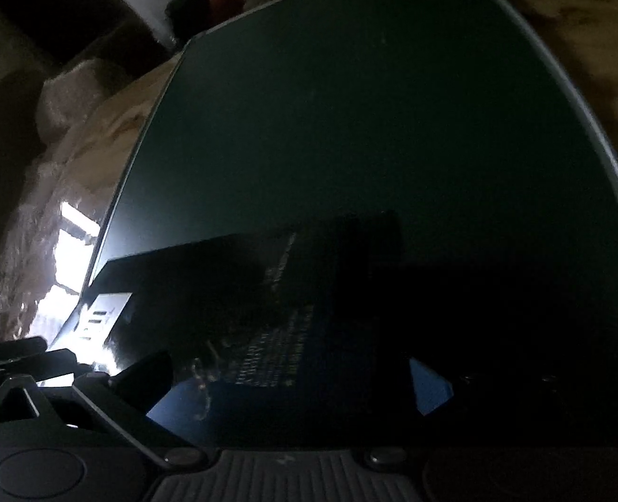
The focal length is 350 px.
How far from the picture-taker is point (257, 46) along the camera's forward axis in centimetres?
46.9

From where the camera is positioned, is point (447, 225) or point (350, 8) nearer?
point (447, 225)

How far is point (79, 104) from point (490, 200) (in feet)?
4.694

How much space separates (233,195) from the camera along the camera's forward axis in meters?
0.328

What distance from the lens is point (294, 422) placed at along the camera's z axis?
0.362 ft

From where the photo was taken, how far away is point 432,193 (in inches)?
9.53

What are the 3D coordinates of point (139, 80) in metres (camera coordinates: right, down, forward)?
(-0.391, -0.409, 0.694)

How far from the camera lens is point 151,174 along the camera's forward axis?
0.418m

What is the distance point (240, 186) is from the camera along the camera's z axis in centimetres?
33.0

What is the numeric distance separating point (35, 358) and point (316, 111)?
1.060ft

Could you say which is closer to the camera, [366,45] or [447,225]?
[447,225]

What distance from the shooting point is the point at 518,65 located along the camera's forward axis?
260 mm

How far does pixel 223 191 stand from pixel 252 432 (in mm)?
265

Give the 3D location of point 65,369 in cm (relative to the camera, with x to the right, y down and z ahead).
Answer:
(-15.8, 7.6, 18.0)

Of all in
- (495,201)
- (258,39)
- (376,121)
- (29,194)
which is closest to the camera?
(495,201)

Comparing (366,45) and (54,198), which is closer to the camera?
(366,45)

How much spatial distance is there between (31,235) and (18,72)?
1087mm

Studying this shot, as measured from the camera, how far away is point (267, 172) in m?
0.322

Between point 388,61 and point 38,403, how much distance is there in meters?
0.391

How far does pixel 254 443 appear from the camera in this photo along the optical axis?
108mm

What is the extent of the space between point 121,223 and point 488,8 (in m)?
0.536

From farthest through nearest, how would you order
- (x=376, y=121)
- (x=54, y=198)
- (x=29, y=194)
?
(x=29, y=194), (x=54, y=198), (x=376, y=121)

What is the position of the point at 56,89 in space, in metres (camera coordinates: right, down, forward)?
(-1.033, -0.697, 1.081)
